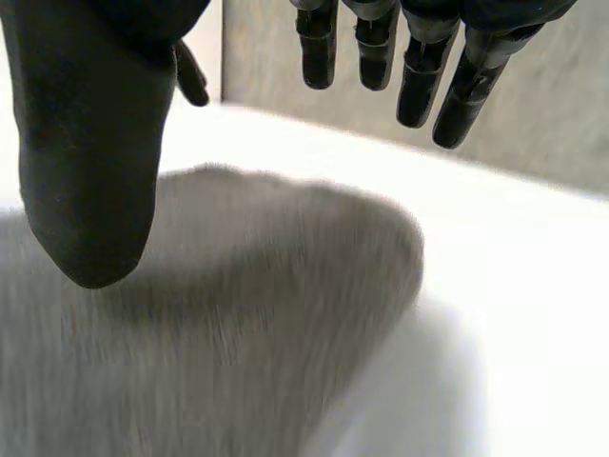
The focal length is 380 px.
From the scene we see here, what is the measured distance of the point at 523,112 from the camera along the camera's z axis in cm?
56.2

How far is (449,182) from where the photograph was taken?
0.54m

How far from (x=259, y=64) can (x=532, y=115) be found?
56.6 centimetres

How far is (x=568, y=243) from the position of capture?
0.41 metres

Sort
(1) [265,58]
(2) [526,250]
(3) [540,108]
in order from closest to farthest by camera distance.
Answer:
(2) [526,250] → (3) [540,108] → (1) [265,58]

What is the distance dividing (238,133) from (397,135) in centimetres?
29.2

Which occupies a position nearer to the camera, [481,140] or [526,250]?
[526,250]

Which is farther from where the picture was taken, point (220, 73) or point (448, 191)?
point (220, 73)

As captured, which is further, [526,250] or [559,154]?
[559,154]

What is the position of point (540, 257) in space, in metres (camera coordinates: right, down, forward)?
(0.247, 0.033, 0.383)

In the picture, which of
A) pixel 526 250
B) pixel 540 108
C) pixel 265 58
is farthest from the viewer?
pixel 265 58

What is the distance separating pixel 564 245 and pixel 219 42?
0.81m

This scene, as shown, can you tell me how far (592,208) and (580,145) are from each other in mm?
100

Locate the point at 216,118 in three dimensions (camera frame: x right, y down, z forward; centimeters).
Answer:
(-17.4, -22.0, 77.0)

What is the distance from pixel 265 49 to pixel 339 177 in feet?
1.52

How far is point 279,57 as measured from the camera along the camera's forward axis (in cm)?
80.9

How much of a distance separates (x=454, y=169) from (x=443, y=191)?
0.10m

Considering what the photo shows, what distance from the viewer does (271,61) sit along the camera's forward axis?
32.46 inches

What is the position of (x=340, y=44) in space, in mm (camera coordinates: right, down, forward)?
(74, -346, 713)

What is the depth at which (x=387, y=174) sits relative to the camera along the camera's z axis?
547 millimetres

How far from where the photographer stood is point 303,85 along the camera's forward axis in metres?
0.79

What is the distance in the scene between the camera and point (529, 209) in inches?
18.86

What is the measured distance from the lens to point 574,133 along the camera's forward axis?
1.744 feet
